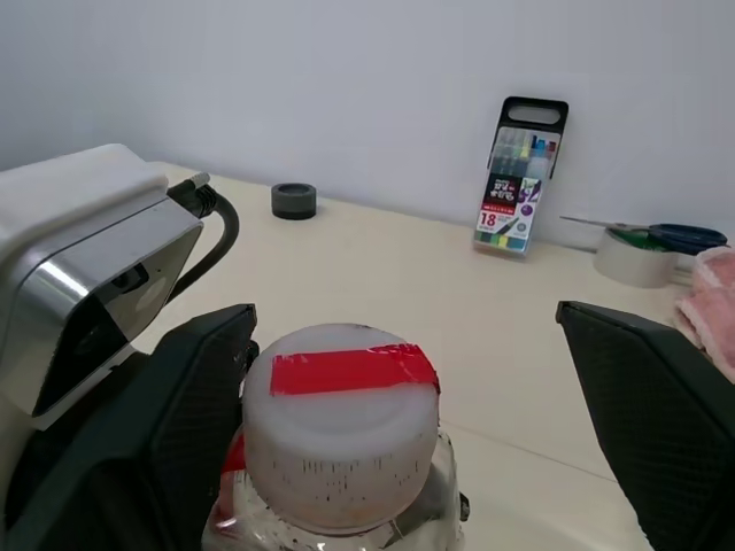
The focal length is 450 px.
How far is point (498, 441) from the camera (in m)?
0.31
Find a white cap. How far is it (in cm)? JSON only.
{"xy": [338, 459], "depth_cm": 7.6}
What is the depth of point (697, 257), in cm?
49.8
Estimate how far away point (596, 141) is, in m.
0.58
